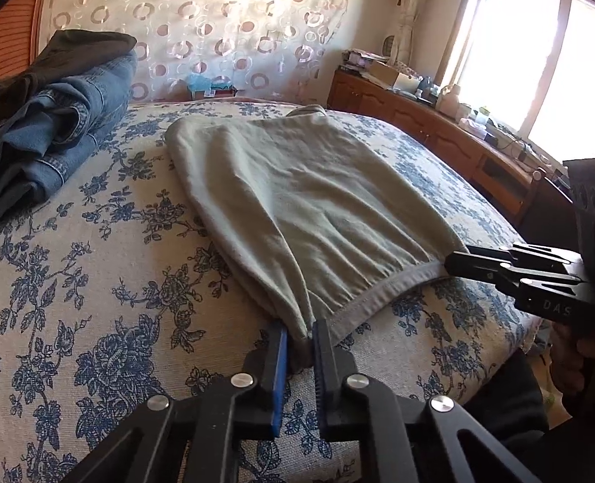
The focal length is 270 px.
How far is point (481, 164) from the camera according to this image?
3.773 feet

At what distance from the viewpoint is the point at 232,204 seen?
180 millimetres

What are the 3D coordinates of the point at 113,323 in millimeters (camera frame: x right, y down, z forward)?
(-95, 40, 114)

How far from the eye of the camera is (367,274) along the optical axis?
0.165 metres

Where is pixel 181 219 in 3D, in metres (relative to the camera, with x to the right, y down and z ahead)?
(-0.081, -0.017, 0.181)

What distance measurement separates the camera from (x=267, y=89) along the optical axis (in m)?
1.952

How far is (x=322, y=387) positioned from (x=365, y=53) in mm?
2375

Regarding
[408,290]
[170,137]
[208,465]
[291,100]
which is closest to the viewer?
[208,465]

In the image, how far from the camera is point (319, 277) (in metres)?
0.156

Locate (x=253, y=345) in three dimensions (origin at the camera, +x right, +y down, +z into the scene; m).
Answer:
(-0.022, 0.050, 0.126)

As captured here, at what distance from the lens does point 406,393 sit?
0.119 meters

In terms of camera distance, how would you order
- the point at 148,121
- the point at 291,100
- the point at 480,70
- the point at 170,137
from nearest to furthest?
the point at 170,137
the point at 148,121
the point at 480,70
the point at 291,100

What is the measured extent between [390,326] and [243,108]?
385 millimetres

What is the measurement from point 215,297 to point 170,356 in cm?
4.1

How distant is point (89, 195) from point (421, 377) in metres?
0.274

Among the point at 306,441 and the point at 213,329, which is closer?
the point at 306,441

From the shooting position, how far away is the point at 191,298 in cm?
13.7

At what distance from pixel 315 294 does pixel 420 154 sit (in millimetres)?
398

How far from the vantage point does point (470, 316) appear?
0.564ft

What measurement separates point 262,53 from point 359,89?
31.32 inches

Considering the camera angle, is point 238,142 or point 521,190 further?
point 521,190

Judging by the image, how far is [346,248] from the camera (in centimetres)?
17.6

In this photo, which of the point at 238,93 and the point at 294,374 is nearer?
the point at 294,374
